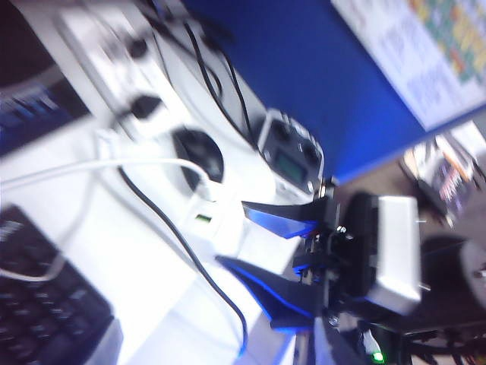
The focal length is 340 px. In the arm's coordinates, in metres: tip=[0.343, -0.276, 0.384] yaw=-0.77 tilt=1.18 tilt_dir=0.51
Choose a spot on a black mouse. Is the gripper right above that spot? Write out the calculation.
Black mouse: at (194, 146)
Where the gripper would land: below the picture
Error right in the picture ≈ 0.098 m
Error up in the picture ≈ 0.286 m
Picture right, in the arm's axes = (cos(yaw), sin(yaw)) = (cos(-0.77), sin(-0.77)) = (0.718, -0.696)
Picture up, in the arm's axes = (-sin(yaw), cos(yaw)) = (0.696, 0.718)
Move = error right · picture right + error up · picture up = 0.098 · (0.718, -0.696) + 0.286 · (0.696, 0.718) = (0.269, 0.137) m
New position = tip + move = (0.343, -0.276) + (0.269, 0.137) = (0.612, -0.139) m
Distance to move = √(0.269² + 0.137²) = 0.302 m
Lined up (within 0.02 m)? 0.302 ≥ 0.02, so no
